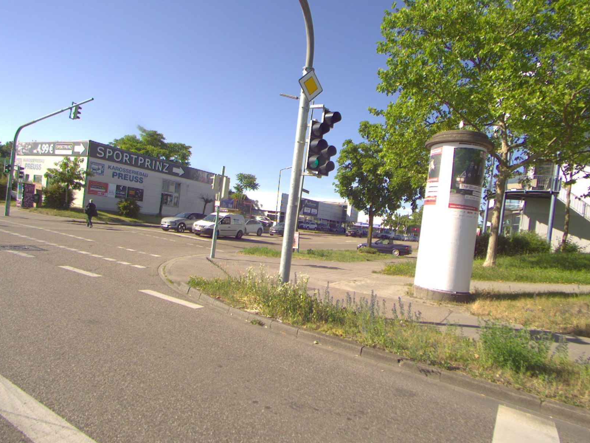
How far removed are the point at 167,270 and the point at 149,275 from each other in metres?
1.02

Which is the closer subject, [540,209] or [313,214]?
[540,209]

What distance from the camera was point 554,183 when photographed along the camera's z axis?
26.0 meters

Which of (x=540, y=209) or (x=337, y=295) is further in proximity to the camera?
(x=540, y=209)

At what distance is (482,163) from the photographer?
357 inches

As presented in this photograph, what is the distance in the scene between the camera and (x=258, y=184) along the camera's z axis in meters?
52.7

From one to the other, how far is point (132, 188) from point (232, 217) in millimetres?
16582

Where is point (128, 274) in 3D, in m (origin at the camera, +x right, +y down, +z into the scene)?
(-4.00, 1.23, 8.68)

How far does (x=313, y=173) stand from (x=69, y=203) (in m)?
31.8

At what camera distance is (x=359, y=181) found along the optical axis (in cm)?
2590

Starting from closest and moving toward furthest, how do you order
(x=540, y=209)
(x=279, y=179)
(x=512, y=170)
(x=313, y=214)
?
(x=512, y=170) → (x=540, y=209) → (x=279, y=179) → (x=313, y=214)

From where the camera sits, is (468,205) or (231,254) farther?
(231,254)

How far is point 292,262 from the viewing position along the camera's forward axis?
21.7ft

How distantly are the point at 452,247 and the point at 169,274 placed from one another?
7182 mm

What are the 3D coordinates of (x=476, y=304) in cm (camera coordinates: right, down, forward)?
(445, 195, 892)

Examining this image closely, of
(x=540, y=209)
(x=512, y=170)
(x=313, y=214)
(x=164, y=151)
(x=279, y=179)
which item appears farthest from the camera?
(x=313, y=214)

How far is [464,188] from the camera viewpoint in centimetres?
897

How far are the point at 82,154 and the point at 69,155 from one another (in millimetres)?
2207

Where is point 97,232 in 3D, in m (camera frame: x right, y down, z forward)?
(-10.43, 0.56, 19.21)

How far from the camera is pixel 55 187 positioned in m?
30.9

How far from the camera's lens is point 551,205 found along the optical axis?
28.2 metres

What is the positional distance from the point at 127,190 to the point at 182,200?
7385mm

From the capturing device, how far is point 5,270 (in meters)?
7.27
